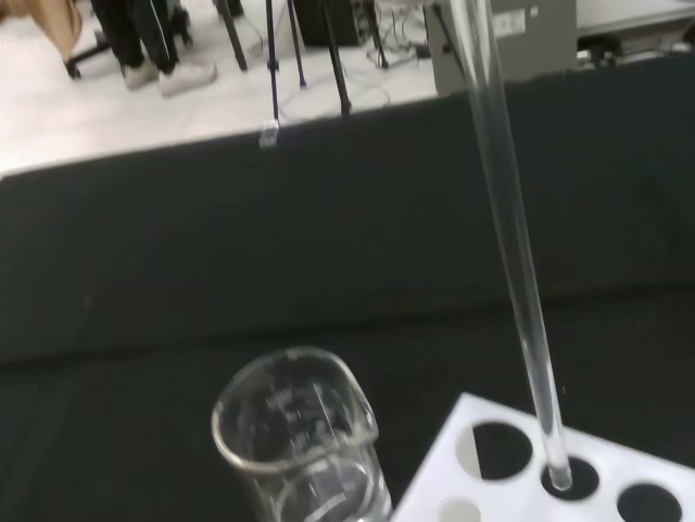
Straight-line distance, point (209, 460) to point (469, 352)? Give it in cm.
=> 17.7
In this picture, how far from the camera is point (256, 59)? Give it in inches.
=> 124.2
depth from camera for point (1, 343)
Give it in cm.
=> 55.1
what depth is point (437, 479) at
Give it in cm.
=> 26.4
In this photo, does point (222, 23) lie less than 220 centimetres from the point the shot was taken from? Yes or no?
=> No.
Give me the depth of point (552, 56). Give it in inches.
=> 82.6
